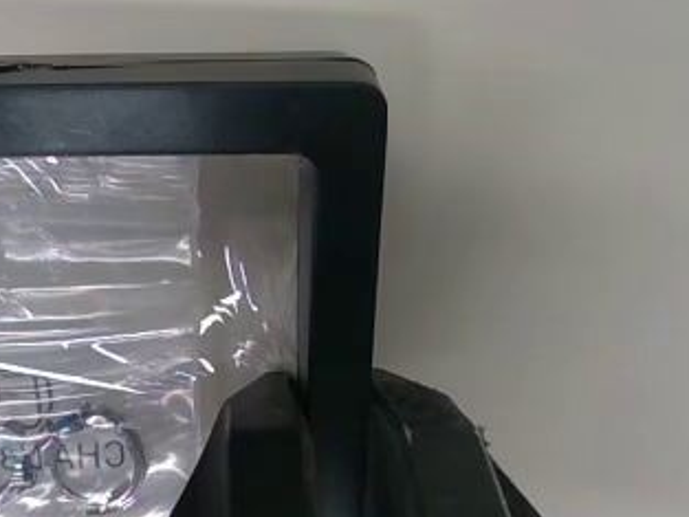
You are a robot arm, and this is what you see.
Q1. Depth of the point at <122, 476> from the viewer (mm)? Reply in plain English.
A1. Seen from the camera, the point at <122, 476> lies at a depth of 101 mm.

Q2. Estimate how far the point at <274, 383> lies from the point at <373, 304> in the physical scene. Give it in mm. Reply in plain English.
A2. Between the point at <373, 304> and the point at <274, 383>, the distance is 14 mm.

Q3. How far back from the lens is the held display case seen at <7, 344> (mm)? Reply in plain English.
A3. Along the camera's viewing axis, the held display case seen at <7, 344> is 94 mm out.

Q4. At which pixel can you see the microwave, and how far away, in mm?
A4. I'd need a view that shows the microwave, and this one doesn't.

